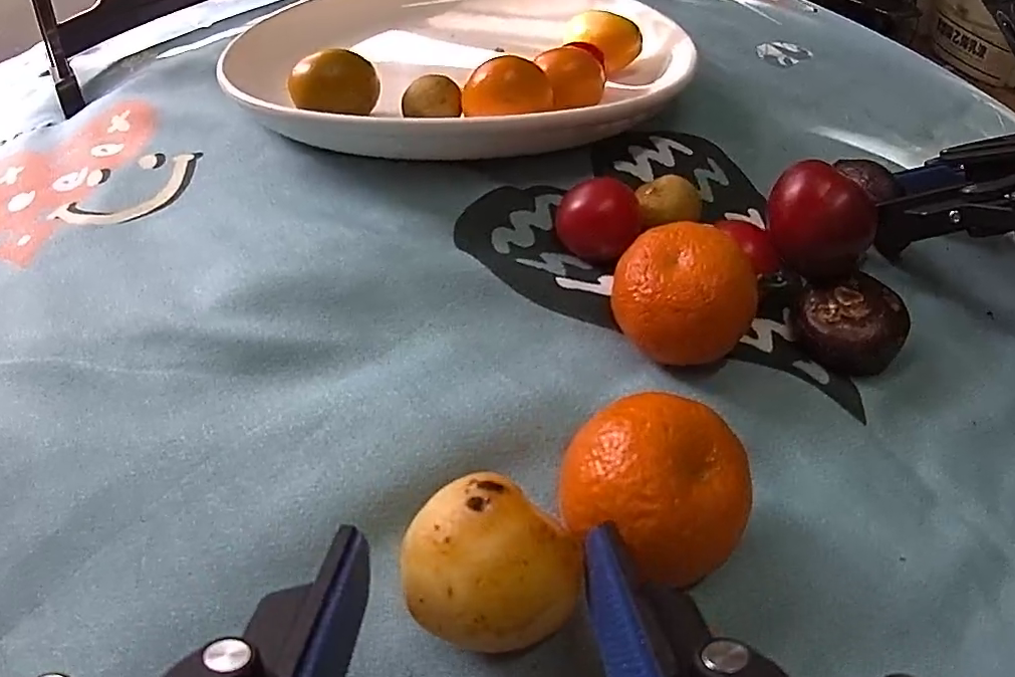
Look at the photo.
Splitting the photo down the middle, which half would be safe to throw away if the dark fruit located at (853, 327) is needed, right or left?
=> left
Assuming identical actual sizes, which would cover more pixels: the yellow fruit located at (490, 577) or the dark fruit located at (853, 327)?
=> the yellow fruit
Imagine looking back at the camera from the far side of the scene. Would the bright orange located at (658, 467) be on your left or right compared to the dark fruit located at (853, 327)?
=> right
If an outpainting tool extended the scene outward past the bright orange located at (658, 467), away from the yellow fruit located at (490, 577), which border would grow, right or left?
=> right
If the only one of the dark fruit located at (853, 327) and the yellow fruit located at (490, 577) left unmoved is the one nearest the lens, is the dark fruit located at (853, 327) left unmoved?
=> no
